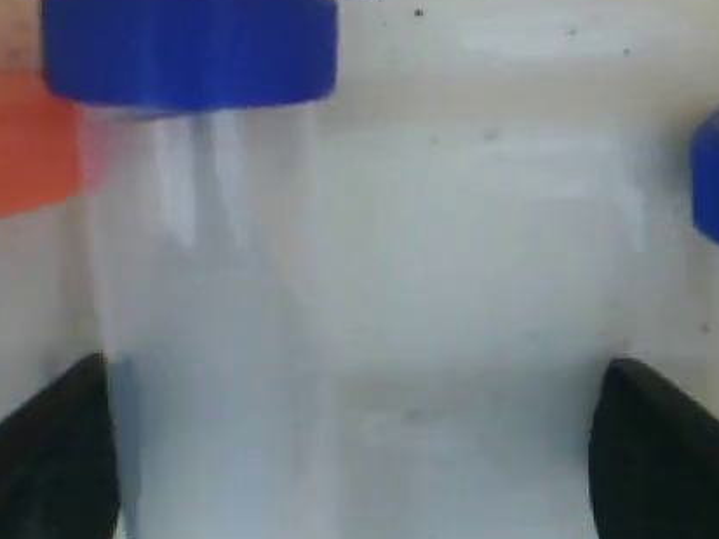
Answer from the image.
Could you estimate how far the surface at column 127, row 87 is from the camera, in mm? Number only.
82
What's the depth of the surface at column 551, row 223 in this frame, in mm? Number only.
120
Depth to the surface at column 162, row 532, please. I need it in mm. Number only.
110
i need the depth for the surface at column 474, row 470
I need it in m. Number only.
0.131
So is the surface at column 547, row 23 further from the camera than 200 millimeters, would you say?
No.
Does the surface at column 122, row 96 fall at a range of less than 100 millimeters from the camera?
Yes.
